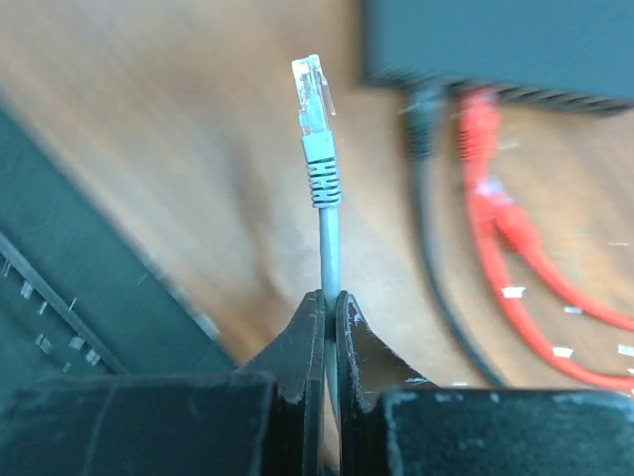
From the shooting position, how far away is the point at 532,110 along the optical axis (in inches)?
9.09

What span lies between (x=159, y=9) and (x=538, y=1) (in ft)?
0.57

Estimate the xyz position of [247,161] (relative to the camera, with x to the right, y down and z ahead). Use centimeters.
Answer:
(-3.0, -3.3, 19.0)

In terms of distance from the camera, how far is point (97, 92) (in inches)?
6.97

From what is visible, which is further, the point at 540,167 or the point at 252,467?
the point at 540,167

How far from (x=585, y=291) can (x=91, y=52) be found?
26.6 centimetres

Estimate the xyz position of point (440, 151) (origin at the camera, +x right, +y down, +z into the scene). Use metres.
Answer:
(0.062, -0.043, 0.215)

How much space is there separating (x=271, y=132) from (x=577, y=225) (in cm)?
17.3

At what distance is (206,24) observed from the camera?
0.19 metres

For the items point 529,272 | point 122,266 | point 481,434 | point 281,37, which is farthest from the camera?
point 529,272

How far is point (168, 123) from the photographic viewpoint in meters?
0.18

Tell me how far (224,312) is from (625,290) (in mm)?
224

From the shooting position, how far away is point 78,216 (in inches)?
6.82

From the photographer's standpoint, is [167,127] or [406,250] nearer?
[167,127]

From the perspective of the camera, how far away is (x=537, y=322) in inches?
8.78

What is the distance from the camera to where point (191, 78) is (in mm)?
187

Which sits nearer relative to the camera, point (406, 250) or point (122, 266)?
point (122, 266)

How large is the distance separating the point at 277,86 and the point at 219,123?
1.22 inches

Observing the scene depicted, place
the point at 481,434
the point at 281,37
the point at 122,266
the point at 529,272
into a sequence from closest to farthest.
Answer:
the point at 481,434 → the point at 122,266 → the point at 281,37 → the point at 529,272

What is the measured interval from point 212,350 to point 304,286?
4.7cm

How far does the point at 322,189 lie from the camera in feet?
0.43

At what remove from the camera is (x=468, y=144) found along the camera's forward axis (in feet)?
0.68

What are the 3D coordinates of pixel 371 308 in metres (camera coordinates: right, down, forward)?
(0.025, 0.033, 0.200)
